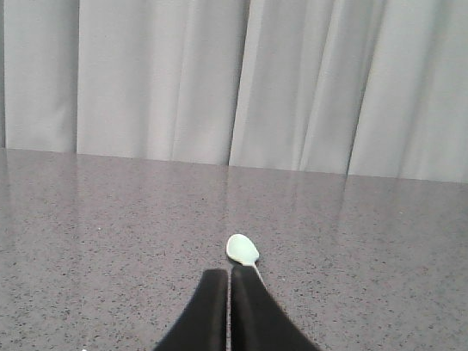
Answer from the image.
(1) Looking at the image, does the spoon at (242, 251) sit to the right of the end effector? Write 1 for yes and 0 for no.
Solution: 1
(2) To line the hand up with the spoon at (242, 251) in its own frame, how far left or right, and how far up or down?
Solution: right 2.0 centimeters and down 14.3 centimeters
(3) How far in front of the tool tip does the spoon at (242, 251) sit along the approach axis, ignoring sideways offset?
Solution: roughly 26.9 centimeters
